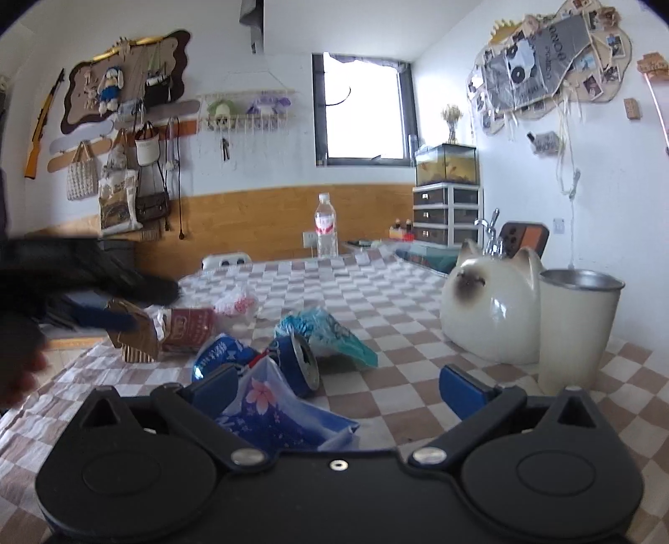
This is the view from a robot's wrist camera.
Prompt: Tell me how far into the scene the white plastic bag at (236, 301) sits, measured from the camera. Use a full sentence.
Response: From the lens, the white plastic bag at (236, 301) is about 37.0cm away.

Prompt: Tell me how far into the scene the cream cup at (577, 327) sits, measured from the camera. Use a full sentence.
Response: From the lens, the cream cup at (577, 327) is about 18.6cm away.

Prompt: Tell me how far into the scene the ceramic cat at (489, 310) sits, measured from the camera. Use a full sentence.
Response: From the lens, the ceramic cat at (489, 310) is about 29.5cm away.

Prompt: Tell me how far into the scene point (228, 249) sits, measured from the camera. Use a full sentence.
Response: From the lens, point (228, 249) is about 164.9cm away.

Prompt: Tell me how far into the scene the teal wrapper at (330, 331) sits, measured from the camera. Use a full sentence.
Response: From the lens, the teal wrapper at (330, 331) is about 30.5cm away.

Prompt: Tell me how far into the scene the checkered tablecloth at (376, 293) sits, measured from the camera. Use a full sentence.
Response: From the lens, the checkered tablecloth at (376, 293) is about 60.1cm away.

